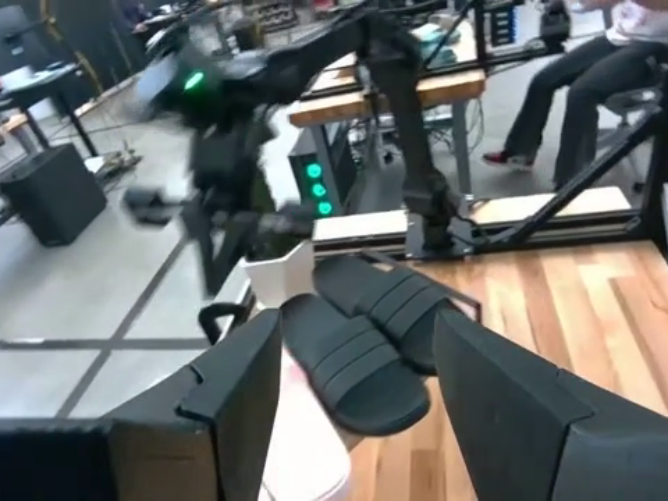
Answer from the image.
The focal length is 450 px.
Please tell me the depth of the surface at (93, 128) as seen from the camera. 519 centimetres
quick q: the black slides @ (359, 341) under 100 centimetres from the cam? Reply YES or NO. YES
What's the range from the camera to the surface at (656, 386)? 59 centimetres
From the camera's point of view, is the surface at (306, 213) or the surface at (64, 398) farther away? the surface at (64, 398)
Answer this for the image: the surface at (523, 160) closer to the camera than the surface at (227, 420)? Reply YES or NO. NO
